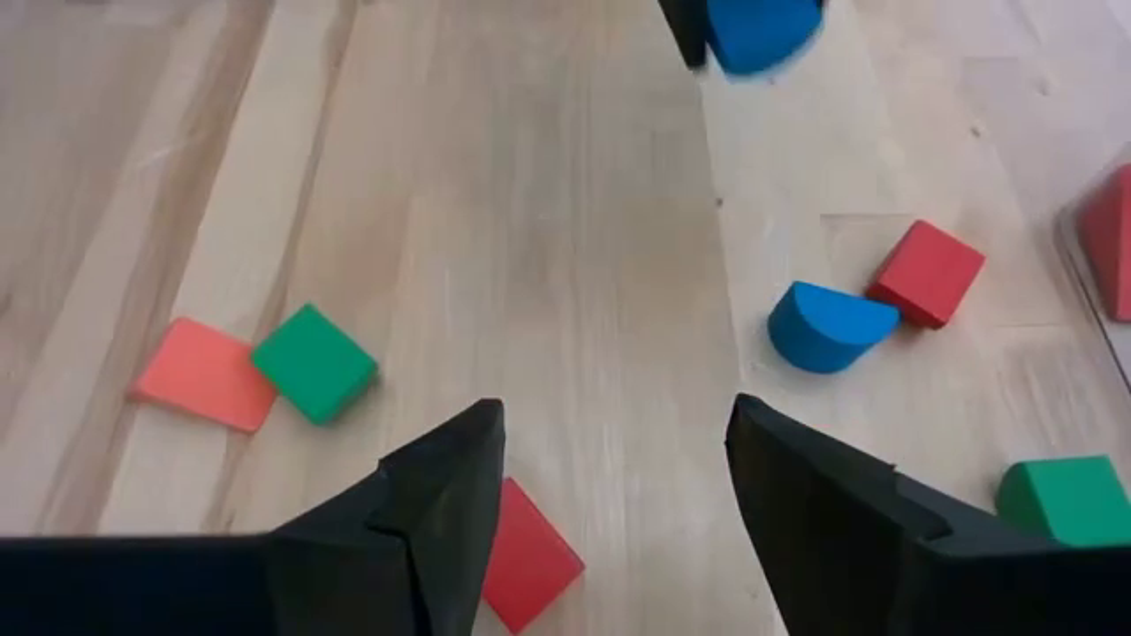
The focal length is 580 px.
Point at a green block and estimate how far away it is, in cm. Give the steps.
Pixel: (313, 361)
Edges: (278, 328), (352, 402)
Apparent size = √((352 − 278)² + (402 − 328)²) = 105 px
True size ≈ 4.0 cm
Depth = focal length × true size / apparent size = 580 × 4.0 / 105 = 22.1 cm
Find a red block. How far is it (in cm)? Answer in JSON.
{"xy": [523, 557], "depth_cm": 17.9}
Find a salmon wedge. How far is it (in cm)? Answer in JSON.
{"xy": [204, 373], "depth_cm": 20.6}
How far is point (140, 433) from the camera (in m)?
0.217
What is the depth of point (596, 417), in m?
0.220
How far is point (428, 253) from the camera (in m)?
0.252
